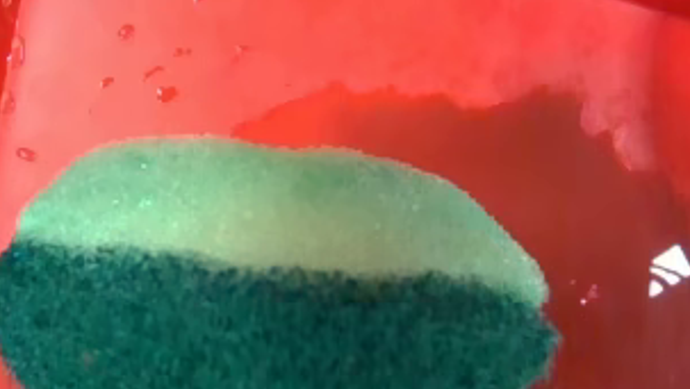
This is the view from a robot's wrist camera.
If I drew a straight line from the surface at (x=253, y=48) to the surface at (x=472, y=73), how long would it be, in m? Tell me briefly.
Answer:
approx 0.063 metres
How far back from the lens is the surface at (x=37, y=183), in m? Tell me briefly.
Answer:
Somewhere near 0.197 metres.
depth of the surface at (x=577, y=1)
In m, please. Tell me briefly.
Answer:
Roughly 0.218 metres from the viewpoint.
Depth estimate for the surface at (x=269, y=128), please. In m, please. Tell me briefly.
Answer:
0.207 metres.
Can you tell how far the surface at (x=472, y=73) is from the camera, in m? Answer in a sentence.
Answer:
It's roughly 0.217 metres from the lens.
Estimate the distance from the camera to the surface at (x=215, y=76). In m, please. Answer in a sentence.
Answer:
The depth is 0.201 metres.
